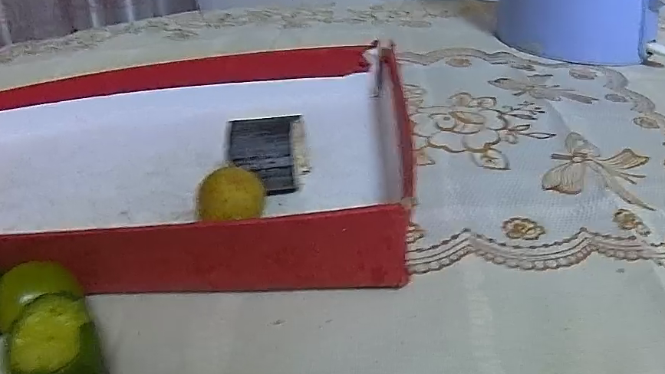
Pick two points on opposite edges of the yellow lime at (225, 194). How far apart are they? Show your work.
Real size ≈ 2.8 cm
Endpoints: (196, 194), (265, 194)
Apparent size = 265 - 196 = 69 px
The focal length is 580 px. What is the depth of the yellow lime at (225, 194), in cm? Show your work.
Depth = focal length · real size / apparent size = 580 · 2.8 / 69 = 23.5 cm
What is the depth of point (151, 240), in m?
0.194
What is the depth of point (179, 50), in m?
0.498
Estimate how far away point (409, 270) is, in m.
0.219
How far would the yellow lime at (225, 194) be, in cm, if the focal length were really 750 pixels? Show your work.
Depth = focal length · real size / apparent size = 750 · 2.8 / 69 = 30.4 cm
